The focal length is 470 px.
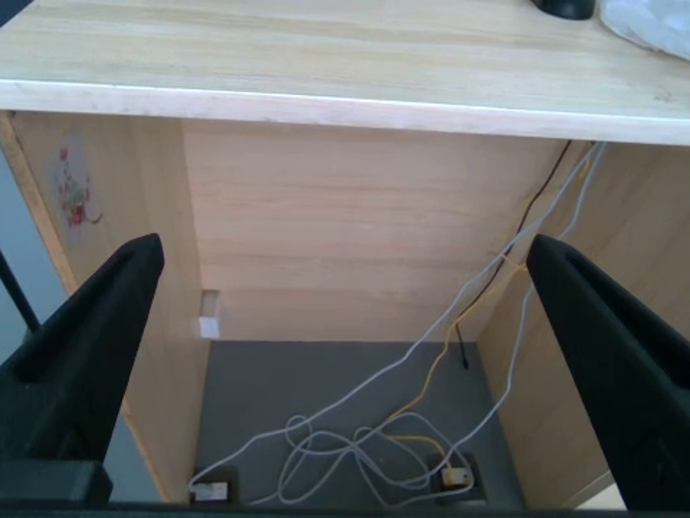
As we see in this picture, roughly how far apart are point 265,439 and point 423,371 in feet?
1.464

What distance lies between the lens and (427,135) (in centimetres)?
86.7

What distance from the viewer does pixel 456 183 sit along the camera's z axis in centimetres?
95.2

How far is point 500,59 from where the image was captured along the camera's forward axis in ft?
1.267

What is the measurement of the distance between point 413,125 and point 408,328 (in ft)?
3.296

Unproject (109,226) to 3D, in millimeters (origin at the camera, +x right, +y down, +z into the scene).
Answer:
(-255, -35, 496)

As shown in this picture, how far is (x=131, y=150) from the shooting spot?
0.556 meters

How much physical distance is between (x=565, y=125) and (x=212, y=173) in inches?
26.39

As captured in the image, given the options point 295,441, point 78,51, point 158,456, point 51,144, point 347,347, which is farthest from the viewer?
point 347,347

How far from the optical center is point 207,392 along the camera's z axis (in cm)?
115.7

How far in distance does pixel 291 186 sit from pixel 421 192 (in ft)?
0.854

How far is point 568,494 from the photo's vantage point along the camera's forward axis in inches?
38.02

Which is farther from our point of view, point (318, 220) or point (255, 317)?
point (255, 317)

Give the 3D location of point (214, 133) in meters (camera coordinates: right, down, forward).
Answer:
(-0.230, -0.221, 0.823)

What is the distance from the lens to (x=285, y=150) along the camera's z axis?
860 mm

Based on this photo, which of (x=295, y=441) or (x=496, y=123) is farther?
(x=295, y=441)

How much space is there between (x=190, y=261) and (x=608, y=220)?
782 millimetres

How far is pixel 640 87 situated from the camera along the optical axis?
0.377 meters

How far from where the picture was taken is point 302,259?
1.067 m

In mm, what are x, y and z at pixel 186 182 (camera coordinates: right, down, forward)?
(-295, -142, 860)

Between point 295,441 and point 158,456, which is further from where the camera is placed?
point 295,441

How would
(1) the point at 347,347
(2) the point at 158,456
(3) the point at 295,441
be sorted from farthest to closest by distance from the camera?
(1) the point at 347,347
(3) the point at 295,441
(2) the point at 158,456

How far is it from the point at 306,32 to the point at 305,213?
1.975ft
